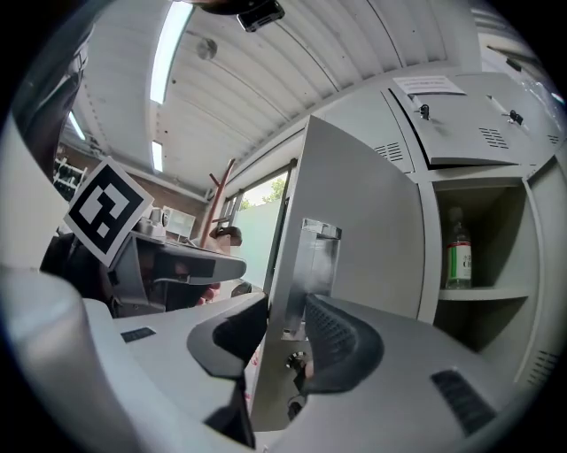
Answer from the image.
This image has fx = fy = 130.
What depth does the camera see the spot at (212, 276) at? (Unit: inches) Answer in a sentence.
The camera is separated from the spot at (212, 276) by 4.9 inches.

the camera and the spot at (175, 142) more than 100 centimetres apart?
yes

